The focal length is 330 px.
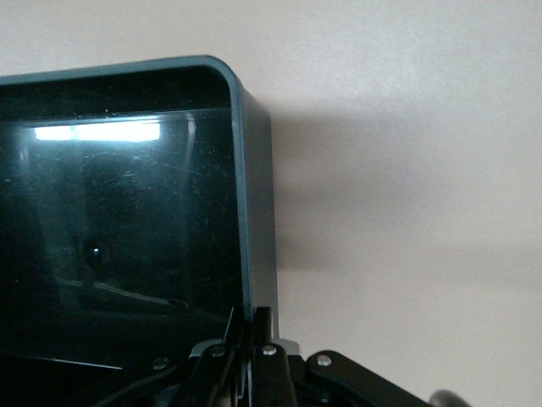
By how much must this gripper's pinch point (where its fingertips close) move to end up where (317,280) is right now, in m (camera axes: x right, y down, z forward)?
(0.046, 0.001, 0.101)

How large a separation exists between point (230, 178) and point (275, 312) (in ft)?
0.330

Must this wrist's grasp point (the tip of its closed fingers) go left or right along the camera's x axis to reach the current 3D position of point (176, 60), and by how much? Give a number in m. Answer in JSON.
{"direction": "left", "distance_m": 0.026}

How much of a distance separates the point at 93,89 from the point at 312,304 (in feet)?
0.709

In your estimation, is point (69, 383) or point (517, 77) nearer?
point (517, 77)

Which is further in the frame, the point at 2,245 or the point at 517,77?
the point at 2,245

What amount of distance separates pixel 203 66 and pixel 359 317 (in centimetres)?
22.7

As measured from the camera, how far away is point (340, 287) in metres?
0.263

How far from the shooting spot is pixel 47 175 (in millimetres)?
266

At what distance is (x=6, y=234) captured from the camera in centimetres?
28.7

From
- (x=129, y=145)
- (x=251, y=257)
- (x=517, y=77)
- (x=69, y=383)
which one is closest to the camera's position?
(x=251, y=257)

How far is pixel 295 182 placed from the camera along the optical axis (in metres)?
0.245

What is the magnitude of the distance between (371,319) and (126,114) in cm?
24.7

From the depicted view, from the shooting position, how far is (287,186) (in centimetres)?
24.7

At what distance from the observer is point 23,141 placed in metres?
0.260

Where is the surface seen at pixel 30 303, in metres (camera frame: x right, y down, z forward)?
(-0.225, 0.091, 0.300)

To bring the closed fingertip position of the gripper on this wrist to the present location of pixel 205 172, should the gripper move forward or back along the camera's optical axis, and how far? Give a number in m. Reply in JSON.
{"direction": "forward", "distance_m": 0.078}

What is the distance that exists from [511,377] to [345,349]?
133 millimetres

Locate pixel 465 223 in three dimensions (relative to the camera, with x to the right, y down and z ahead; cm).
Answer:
(13.8, 1.3, 23.4)

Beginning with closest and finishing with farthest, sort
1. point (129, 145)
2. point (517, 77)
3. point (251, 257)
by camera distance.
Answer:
point (251, 257) → point (517, 77) → point (129, 145)

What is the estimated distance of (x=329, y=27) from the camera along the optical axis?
0.689 ft

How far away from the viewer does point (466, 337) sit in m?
0.260

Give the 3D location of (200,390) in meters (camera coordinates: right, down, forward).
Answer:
(-0.020, 0.051, 0.089)

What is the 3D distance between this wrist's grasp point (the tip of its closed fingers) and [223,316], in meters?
0.106

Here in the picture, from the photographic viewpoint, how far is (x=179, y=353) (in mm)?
272

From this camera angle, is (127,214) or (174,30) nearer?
(174,30)

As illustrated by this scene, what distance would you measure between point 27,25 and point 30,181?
0.389 ft
